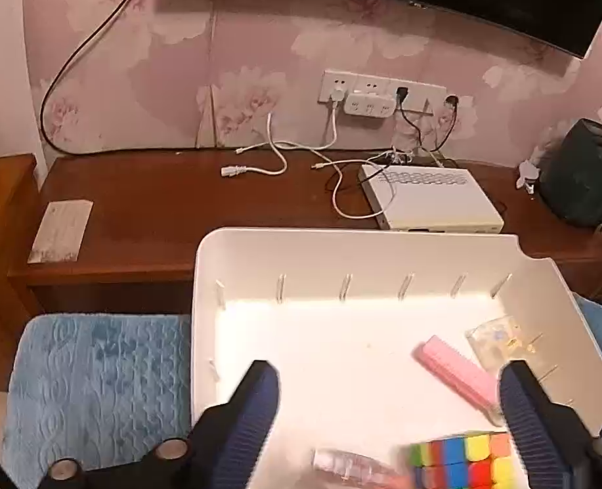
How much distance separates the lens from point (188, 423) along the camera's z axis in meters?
0.276

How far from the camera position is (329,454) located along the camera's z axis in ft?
0.849

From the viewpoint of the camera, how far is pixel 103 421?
10.46 inches

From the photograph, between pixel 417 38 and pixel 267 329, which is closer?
pixel 267 329

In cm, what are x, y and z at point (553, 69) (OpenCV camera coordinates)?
(70.1, -52.8, 92.4)

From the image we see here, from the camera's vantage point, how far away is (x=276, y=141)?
3.400 ft

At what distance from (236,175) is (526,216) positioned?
79.5cm

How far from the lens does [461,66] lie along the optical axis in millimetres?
918

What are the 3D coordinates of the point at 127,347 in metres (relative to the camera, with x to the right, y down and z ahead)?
(-0.150, 0.083, 0.312)

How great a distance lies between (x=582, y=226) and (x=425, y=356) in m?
1.025

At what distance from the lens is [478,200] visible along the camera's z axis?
0.948 m

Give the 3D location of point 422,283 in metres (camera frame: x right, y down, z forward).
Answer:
(0.115, 0.037, 0.370)

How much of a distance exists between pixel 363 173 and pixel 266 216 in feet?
0.892

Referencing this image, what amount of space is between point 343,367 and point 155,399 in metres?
0.157

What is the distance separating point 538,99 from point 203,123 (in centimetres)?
95.3

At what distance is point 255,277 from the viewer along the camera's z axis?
337mm

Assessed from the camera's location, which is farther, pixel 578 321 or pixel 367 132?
pixel 367 132

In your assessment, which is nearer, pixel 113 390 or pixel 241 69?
pixel 113 390

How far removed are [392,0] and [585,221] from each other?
849 millimetres

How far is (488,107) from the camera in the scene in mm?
1018

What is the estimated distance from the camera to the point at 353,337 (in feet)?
1.139
